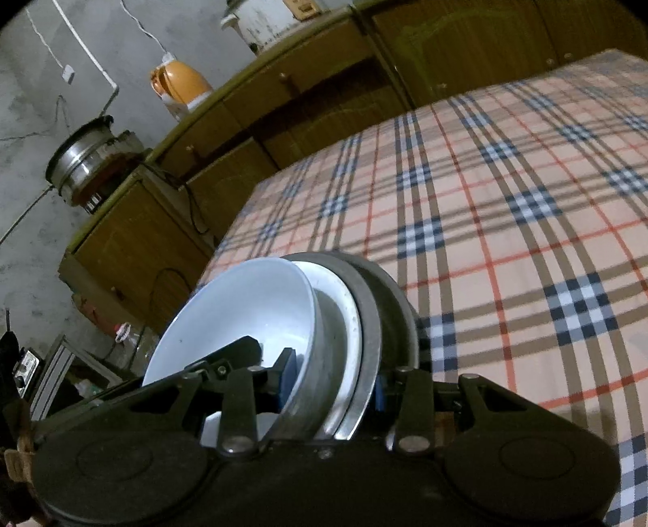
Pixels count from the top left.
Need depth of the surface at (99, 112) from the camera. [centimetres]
111.3 cm

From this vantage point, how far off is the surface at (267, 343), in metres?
0.177 m

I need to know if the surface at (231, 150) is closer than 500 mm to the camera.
No

